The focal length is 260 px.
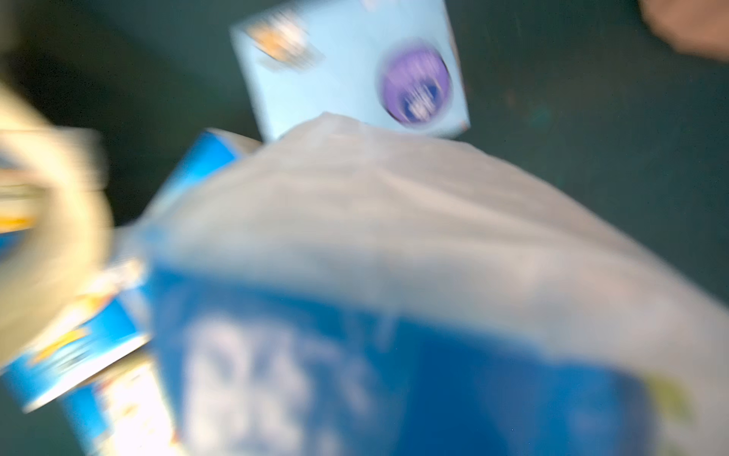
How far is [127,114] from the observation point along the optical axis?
0.236 m

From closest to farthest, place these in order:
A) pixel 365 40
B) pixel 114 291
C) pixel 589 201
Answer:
pixel 365 40 < pixel 114 291 < pixel 589 201

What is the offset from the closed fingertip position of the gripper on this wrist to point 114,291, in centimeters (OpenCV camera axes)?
(-18.3, -0.2, 9.2)

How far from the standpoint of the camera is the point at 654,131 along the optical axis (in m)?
0.205

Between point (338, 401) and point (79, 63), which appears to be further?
point (79, 63)

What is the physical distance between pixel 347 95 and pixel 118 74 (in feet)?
0.749

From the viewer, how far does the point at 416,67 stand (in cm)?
16.2

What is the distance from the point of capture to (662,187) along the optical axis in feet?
0.692

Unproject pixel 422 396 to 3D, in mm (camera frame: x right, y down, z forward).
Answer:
(16, 45, 70)

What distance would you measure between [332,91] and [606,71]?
0.717 feet

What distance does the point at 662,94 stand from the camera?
201 millimetres

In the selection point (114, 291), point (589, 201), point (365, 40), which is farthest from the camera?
point (589, 201)

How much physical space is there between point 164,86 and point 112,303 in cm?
17.5

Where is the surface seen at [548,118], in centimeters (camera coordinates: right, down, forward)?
(15.3, -7.9, 21.1)

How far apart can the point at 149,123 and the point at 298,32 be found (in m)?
0.173

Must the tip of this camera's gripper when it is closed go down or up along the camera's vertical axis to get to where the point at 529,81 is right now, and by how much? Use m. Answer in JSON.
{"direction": "up", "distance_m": 0.157}

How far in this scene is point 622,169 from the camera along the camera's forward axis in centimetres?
21.1

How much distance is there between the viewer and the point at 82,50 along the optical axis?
0.231m

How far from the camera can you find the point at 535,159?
216mm

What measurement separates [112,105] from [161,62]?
6.2cm

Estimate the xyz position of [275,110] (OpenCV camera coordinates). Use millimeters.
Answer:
(-58, -70, 172)

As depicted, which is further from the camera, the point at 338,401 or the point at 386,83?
the point at 386,83

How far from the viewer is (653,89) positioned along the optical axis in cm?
20.1

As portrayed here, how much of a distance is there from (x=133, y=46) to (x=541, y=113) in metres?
0.359

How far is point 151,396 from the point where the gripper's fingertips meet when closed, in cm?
21.1

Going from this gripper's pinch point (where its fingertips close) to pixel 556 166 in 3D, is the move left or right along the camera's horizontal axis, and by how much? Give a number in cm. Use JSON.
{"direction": "right", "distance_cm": 16.3}

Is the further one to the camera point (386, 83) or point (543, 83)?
point (543, 83)
